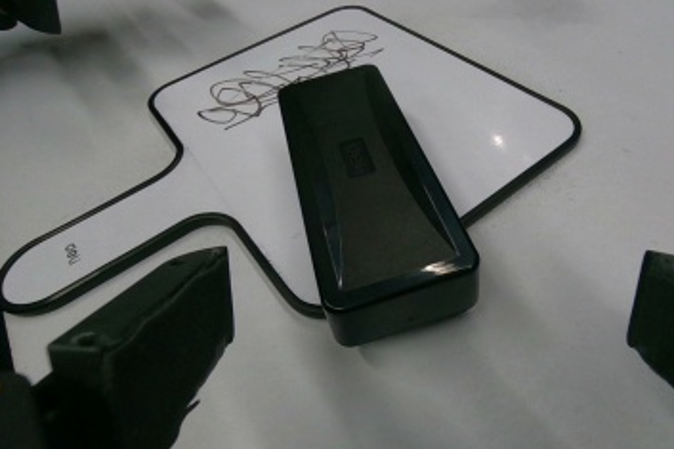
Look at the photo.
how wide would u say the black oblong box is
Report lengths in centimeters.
~4.7 cm

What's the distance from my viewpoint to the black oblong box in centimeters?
~12.7 cm

